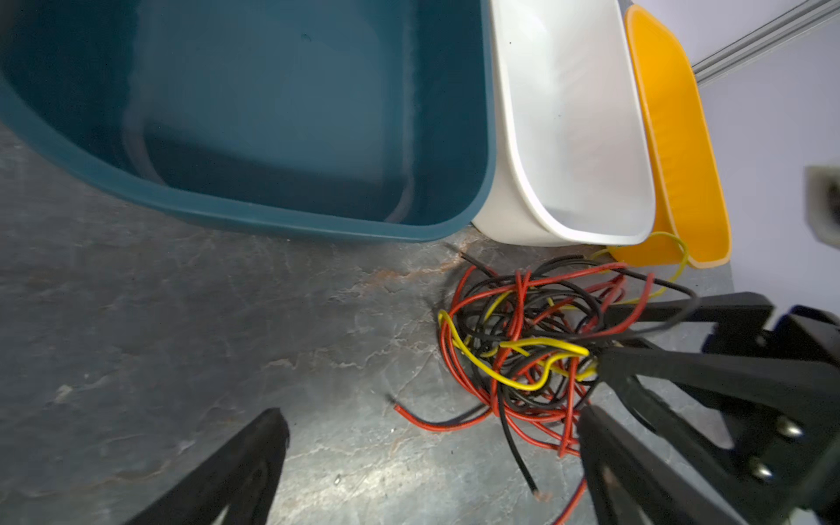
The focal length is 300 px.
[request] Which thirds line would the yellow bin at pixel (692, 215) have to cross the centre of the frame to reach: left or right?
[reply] left
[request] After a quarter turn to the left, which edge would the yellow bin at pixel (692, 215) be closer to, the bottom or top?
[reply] top
